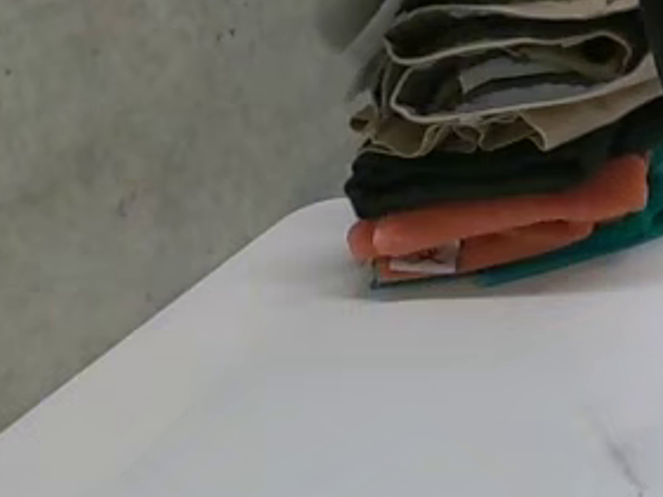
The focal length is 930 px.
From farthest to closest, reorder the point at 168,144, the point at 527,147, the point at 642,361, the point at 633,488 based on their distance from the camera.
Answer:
the point at 168,144
the point at 527,147
the point at 642,361
the point at 633,488

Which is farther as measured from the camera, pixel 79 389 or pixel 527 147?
pixel 79 389

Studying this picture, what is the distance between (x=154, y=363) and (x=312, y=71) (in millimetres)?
469

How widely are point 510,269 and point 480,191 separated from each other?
7.8 centimetres

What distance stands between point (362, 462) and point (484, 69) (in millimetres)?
265

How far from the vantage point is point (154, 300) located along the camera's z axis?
2.923ft

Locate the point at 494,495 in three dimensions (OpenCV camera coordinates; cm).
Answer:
(7.9, 12.1, 46.3)

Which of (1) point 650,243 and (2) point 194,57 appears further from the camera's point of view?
(2) point 194,57

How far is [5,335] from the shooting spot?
2.495 ft

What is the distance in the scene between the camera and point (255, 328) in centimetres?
75.9

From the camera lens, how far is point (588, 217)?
0.63 metres

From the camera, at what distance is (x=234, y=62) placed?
3.267 ft

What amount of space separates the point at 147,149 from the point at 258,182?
0.526ft

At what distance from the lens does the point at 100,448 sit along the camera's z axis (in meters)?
0.65

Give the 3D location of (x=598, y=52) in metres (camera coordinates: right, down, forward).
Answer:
(0.163, -0.121, 0.579)

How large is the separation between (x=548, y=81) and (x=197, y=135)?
451mm

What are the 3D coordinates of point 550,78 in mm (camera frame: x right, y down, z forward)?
(137, -107, 587)

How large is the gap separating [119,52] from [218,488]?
48.1 cm

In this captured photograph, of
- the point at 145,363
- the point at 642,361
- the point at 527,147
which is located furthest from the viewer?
the point at 145,363

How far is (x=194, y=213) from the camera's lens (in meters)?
0.94

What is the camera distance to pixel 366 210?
27.02 inches

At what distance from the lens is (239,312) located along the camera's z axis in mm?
807
